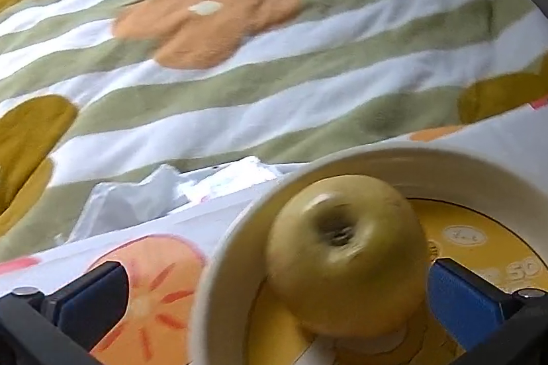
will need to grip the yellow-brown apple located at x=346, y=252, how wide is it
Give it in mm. Something like 70 mm.
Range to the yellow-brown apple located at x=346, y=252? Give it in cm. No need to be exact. About 19 cm from the camera.
